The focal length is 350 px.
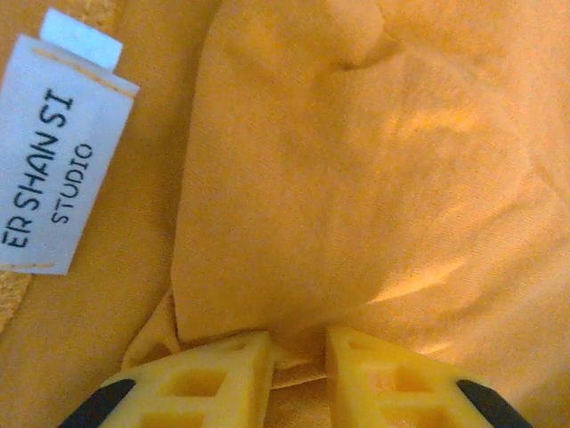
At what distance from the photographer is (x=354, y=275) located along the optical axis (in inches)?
3.33

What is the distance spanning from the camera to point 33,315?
0.232 ft

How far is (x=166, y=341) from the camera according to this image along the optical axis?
7.8cm

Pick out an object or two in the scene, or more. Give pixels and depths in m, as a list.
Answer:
- label (55, 152): 0.063 m

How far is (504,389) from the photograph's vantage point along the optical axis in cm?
11.1

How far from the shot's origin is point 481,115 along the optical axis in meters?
0.088

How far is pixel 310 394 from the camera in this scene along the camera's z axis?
0.091 metres

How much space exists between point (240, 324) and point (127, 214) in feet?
0.119

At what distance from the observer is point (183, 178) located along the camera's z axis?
2.91 inches

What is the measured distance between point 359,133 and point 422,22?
0.030 metres

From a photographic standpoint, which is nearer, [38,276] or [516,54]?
[38,276]

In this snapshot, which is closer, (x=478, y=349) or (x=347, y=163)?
(x=347, y=163)

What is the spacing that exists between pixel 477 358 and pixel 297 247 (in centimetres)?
6.8

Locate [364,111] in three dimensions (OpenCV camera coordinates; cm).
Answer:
(1.8, -2.4, 8.1)

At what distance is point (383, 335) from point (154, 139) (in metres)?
0.073

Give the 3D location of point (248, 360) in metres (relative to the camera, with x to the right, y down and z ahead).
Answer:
(-0.008, 0.030, 0.071)

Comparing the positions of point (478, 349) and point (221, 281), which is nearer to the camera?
point (221, 281)

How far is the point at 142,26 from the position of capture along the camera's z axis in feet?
0.212
